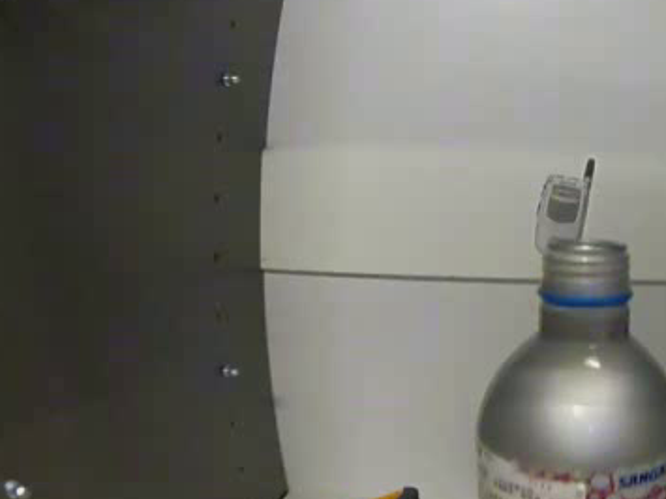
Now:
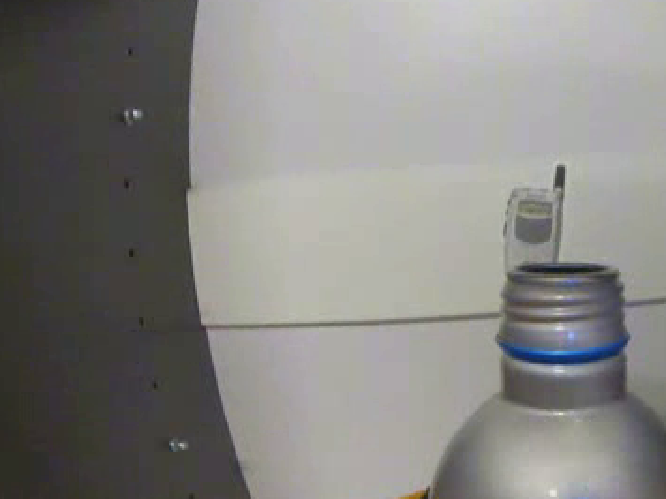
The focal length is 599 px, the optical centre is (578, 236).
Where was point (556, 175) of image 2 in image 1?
[586, 167]
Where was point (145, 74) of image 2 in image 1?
[238, 46]
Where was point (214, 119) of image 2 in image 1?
[292, 91]
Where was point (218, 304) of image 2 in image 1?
[277, 251]
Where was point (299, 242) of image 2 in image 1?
[357, 205]
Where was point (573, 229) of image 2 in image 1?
[596, 215]
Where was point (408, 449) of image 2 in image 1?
[422, 398]
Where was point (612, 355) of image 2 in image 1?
[620, 304]
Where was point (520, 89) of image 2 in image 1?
[563, 92]
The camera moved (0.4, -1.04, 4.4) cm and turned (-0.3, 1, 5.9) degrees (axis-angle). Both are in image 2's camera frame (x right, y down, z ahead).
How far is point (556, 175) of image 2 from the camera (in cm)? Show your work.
In image 1: (586, 167)
Lens distortion: too large to triangulate
Depth by eye ≈ 25.3 cm
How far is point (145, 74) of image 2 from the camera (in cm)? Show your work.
In image 1: (238, 46)
Lens distortion: too large to triangulate
Depth by eye ≈ 19.6 cm
